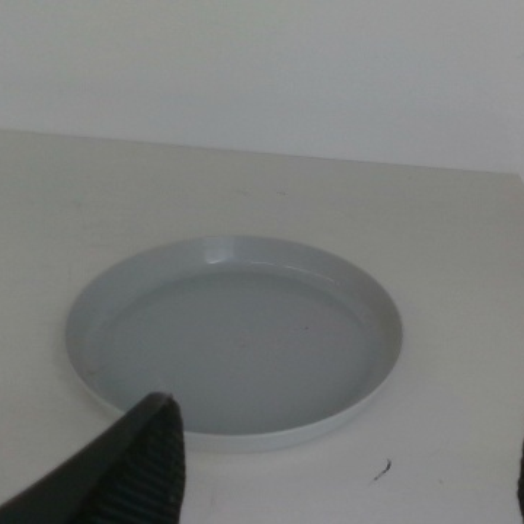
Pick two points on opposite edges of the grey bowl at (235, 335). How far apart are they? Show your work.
True span ≈ 18.7 cm
Opposite edges: (73, 304), (391, 366)
Apparent span = √((391 - 73)² + (366 - 304)²) = 324 px
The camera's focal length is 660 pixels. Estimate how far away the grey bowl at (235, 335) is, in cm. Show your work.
Depth = focal length × true span / apparent span = 660 × 18.7 / 324 = 38.1 cm
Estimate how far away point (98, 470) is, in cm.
8.5
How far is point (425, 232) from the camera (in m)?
0.536
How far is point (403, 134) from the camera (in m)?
0.636
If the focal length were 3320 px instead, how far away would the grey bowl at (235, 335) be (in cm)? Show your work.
Depth = focal length × true span / apparent span = 3320 × 18.7 / 324 = 191.6 cm
